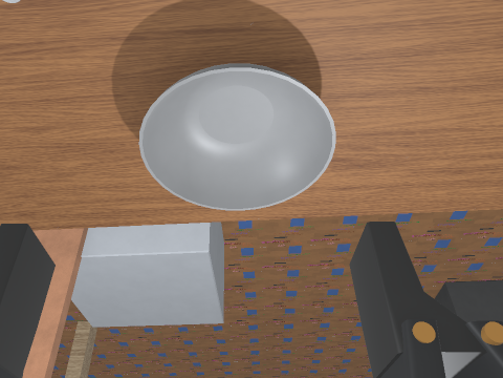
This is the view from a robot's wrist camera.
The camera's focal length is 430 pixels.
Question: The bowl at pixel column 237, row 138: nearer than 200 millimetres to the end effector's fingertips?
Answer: No.

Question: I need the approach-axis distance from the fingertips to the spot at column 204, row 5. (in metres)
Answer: 0.252

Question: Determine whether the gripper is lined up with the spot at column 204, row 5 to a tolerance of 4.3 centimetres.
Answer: No.

